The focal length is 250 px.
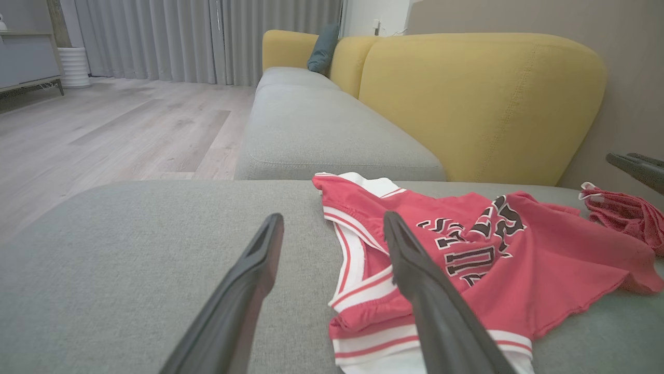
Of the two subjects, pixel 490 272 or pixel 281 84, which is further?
pixel 281 84

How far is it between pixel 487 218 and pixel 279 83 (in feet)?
4.640

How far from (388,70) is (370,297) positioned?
1.197 metres

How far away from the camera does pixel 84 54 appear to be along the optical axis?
2327 mm

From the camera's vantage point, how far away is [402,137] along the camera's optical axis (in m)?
0.801

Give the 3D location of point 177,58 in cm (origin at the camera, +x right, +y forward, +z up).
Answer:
(-192.5, 307.1, 173.7)

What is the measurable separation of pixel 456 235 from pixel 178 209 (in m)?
0.346

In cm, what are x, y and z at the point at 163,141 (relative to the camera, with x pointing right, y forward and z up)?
(-98.5, 144.9, 33.1)

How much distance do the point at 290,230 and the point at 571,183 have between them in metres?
0.841

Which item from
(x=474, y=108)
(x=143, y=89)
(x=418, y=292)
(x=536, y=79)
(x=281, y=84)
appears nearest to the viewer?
(x=418, y=292)

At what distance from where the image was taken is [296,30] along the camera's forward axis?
318.0cm

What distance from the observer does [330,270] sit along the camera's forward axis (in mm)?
253

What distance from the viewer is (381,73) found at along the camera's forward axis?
1244 millimetres

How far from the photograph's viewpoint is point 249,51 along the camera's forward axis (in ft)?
10.497

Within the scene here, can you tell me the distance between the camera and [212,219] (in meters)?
0.308

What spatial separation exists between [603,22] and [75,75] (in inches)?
142.75

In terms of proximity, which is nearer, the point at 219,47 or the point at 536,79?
the point at 536,79

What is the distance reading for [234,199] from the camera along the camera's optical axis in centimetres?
35.5

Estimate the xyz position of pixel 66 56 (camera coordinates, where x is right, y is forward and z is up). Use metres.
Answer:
(-2.446, 2.163, 1.309)

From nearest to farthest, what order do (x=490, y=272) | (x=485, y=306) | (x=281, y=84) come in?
(x=485, y=306) < (x=490, y=272) < (x=281, y=84)

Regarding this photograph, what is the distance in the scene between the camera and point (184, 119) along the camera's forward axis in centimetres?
185.5

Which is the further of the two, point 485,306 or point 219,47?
point 219,47

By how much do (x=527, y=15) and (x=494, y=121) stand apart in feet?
1.878
